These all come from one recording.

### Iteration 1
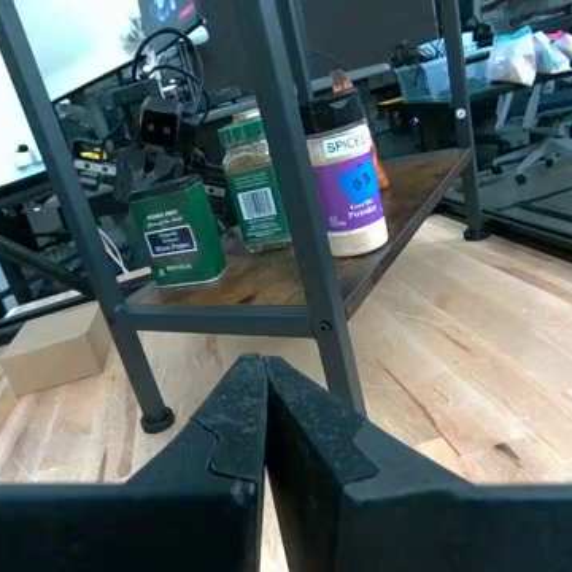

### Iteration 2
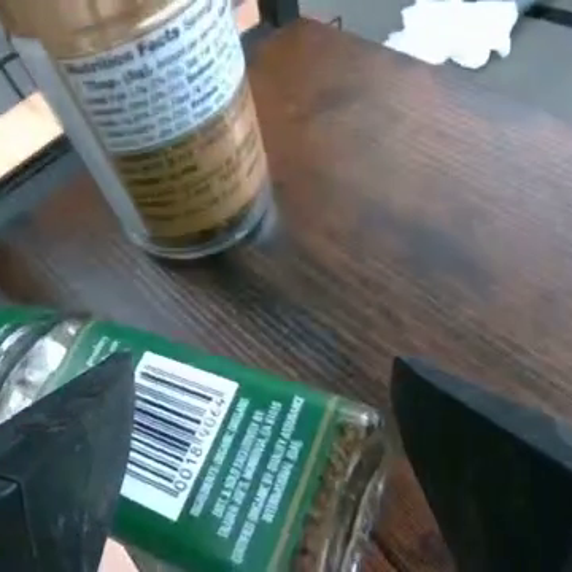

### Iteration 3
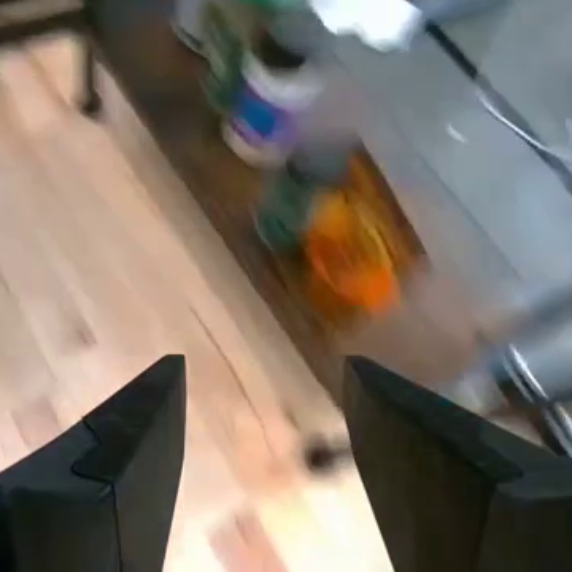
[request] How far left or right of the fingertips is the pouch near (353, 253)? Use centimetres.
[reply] 7.6cm right
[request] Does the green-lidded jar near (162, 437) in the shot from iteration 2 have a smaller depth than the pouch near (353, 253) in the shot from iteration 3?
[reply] Yes
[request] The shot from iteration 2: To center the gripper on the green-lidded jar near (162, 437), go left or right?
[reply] Left
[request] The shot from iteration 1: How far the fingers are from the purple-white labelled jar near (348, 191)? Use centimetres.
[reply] 26.9cm
